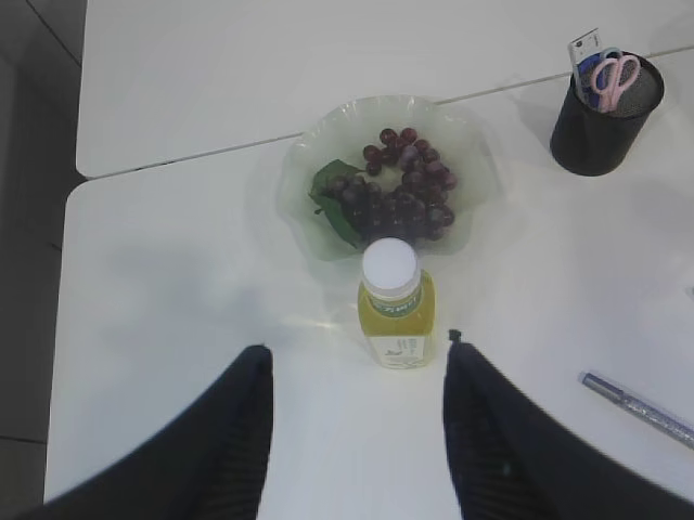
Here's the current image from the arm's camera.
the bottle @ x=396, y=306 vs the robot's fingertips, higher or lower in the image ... higher
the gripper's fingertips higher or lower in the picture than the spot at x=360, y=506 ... higher
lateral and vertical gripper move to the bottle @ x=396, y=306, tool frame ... right: 3cm / down: 10cm
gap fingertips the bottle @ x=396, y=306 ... 26cm
